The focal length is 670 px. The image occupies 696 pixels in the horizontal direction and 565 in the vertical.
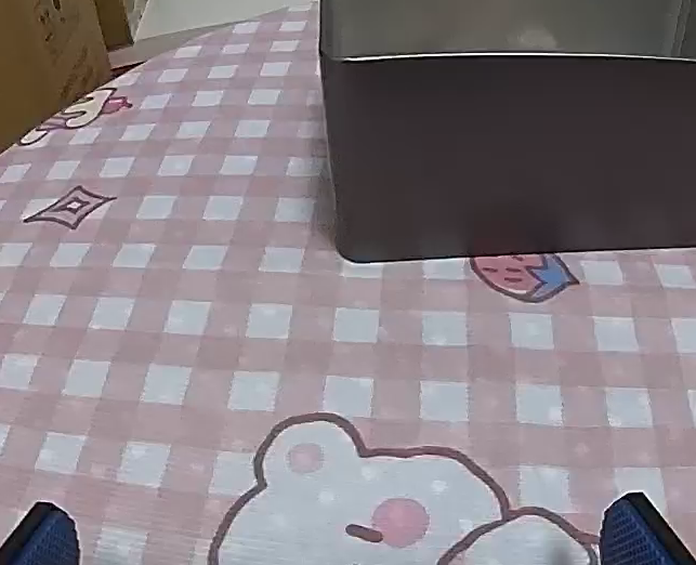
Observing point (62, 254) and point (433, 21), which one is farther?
point (433, 21)

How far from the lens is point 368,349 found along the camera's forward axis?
0.18 metres

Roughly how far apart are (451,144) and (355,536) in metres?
0.10

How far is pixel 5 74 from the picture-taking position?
0.67m

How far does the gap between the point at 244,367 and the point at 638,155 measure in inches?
4.82

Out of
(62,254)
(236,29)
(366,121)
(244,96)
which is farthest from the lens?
(236,29)

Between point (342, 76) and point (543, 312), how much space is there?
0.08 metres

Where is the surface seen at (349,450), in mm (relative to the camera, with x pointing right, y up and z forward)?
(0, -40, 155)

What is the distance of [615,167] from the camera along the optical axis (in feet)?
0.57

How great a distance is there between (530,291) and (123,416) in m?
0.12

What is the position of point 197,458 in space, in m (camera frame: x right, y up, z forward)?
(-0.036, -0.042, 0.155)

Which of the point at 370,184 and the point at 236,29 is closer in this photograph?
the point at 370,184

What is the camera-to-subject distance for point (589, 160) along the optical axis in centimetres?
17.4

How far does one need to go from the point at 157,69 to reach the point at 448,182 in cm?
18.1

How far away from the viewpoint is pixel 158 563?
0.14 meters

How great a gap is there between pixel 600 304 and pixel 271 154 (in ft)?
0.42

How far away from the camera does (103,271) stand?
0.20 m

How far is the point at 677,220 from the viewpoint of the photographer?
18.9 cm

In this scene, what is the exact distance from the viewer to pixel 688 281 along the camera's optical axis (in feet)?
0.61

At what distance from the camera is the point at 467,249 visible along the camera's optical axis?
19.6 centimetres

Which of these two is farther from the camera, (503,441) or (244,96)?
(244,96)

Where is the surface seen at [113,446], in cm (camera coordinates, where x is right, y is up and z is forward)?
(-5.9, -4.1, 15.8)

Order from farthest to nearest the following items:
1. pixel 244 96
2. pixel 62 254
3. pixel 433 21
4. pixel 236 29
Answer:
pixel 236 29, pixel 244 96, pixel 433 21, pixel 62 254
